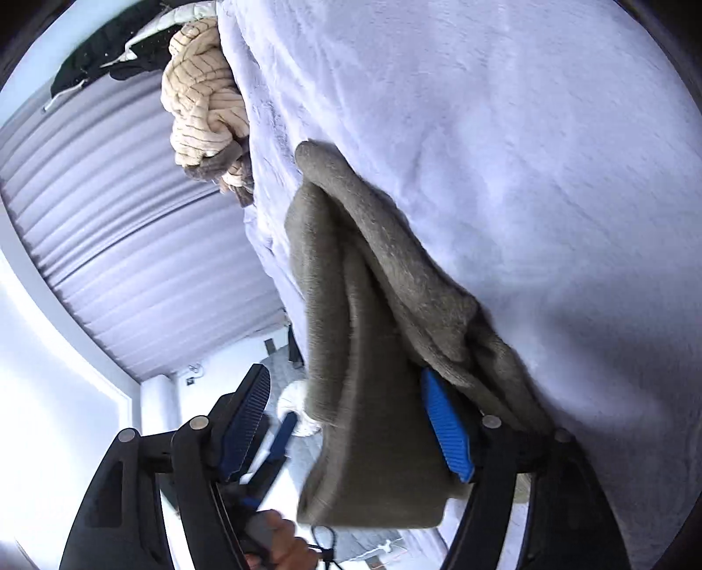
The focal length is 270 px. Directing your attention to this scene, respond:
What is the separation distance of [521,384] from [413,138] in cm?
8.2

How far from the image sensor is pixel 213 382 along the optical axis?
7.142 feet

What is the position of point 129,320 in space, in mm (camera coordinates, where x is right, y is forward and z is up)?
(-1703, 1642, -156)

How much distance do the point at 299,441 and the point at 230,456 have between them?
1636mm

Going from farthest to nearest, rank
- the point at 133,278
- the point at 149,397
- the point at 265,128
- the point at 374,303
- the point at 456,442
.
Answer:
the point at 149,397, the point at 133,278, the point at 265,128, the point at 374,303, the point at 456,442

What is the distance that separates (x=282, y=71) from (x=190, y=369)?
273.4cm

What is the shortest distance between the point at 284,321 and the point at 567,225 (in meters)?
2.611

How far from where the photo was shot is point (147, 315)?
5.627ft

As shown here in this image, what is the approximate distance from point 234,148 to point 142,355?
7.636 ft

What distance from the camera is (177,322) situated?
1.910m

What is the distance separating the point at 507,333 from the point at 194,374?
8.895ft

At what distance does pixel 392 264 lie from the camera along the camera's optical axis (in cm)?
9.7

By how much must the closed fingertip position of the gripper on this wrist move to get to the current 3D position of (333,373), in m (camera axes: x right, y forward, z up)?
(-0.006, -0.021, 0.007)

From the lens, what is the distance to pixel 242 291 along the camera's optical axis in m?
2.074

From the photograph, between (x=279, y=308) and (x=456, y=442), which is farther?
(x=279, y=308)

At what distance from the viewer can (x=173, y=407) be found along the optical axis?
197.9cm

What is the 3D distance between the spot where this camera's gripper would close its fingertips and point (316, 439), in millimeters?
1566

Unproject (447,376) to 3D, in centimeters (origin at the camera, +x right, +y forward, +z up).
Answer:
(3.8, 9.1, -2.8)

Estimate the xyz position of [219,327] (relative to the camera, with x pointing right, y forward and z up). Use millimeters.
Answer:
(-1097, 2196, -239)

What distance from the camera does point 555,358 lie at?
0.054 metres

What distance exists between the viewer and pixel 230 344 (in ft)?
7.912

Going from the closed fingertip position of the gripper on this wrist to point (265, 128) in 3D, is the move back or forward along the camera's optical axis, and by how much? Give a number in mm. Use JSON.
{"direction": "forward", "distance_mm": 56}

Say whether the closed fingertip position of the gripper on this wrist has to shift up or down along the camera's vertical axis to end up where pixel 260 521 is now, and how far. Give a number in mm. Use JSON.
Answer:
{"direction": "down", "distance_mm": 152}

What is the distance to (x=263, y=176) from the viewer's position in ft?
0.880

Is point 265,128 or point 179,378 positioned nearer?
point 265,128

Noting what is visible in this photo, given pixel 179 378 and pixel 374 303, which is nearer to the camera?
pixel 374 303

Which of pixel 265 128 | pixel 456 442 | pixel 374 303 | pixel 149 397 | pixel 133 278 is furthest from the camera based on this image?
pixel 149 397
